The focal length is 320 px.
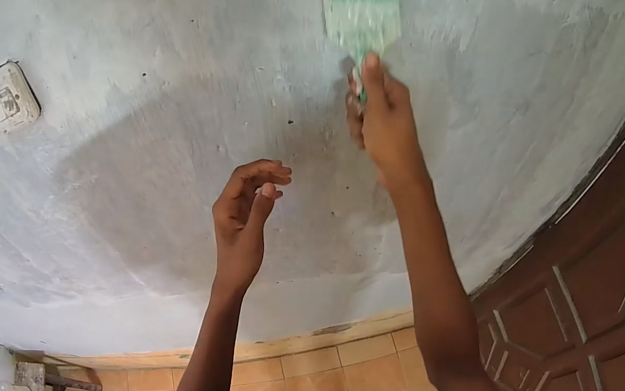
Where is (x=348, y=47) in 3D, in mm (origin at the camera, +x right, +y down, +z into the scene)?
(32, -136, 269)

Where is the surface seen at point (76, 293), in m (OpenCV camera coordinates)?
(-0.576, 0.224, 0.588)

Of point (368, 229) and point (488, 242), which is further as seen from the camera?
point (488, 242)

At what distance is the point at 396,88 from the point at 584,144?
55.8 cm

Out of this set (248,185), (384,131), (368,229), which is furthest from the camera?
(368,229)

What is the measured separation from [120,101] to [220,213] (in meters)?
0.166

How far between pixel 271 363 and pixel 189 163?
1.367m

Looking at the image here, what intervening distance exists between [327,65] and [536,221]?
812 mm

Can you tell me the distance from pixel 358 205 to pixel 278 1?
0.361m

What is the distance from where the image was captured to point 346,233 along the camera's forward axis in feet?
1.995

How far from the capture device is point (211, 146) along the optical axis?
372mm

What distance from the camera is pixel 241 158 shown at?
15.63 inches

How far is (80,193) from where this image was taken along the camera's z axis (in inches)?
14.45

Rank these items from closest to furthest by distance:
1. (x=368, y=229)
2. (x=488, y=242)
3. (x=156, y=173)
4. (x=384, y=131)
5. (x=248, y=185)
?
(x=384, y=131) → (x=248, y=185) → (x=156, y=173) → (x=368, y=229) → (x=488, y=242)

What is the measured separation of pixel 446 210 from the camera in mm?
604

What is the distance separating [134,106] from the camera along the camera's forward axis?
295 millimetres

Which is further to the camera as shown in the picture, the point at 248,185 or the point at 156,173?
the point at 156,173

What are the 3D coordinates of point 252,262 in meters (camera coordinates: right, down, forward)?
(-0.062, 0.068, 0.318)

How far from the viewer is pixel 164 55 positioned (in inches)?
10.30

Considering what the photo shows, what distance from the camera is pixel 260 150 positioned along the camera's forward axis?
397 mm

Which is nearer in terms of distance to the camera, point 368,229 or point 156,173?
point 156,173

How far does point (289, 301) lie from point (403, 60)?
0.744 metres

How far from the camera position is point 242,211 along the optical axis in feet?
1.070
